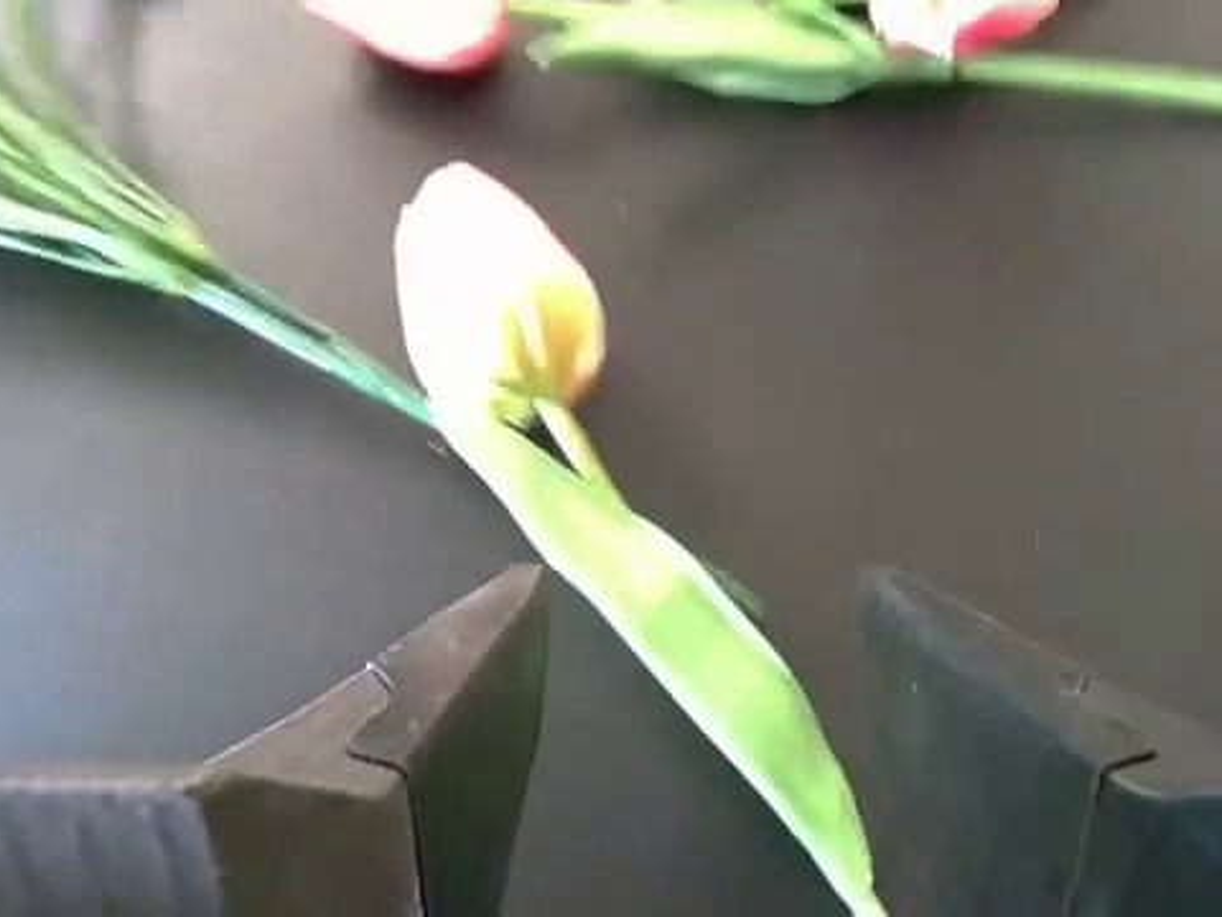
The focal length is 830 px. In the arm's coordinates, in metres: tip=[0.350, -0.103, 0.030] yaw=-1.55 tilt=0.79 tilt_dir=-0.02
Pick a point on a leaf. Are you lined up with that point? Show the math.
Leaf: at (686, 627)
Where the gripper would land if it went straight down: (699, 641)
Gap right in the image ≈ -0.002 m
Gap up in the image ≈ 0.002 m
Image right, in the arm's axes = (cos(yaw), sin(yaw)) = (cos(-1.55), sin(-1.55)) = (0.021, -1.000)
Image up, in the arm's axes = (-sin(yaw), cos(yaw)) = (1.000, 0.021)
Move = gap right × image right + gap up × image up = -0.002 × (0.021, -1.000) + 0.002 × (1.000, 0.021) = (0.002, 0.002) m
Goal = tip + move = (0.350, -0.103) + (0.002, 0.002) = (0.352, -0.101) m
Length of the move = √(0.002² + 0.002²) = 0.003 m
Lined up (within 0.02 m)? 0.003 < 0.02, so yes
